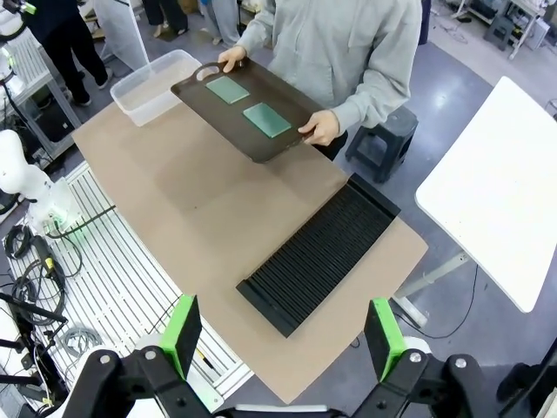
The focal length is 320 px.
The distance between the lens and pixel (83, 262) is 94.1 cm.
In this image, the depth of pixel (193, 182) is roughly 92.5 cm.
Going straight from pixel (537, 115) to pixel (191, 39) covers 279.4 cm.
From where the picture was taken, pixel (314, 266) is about 80.7 cm away.
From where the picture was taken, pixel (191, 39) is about 250.2 cm away.
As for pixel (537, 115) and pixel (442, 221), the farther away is pixel (537, 115).
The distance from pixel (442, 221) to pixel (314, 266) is 45.3 cm.
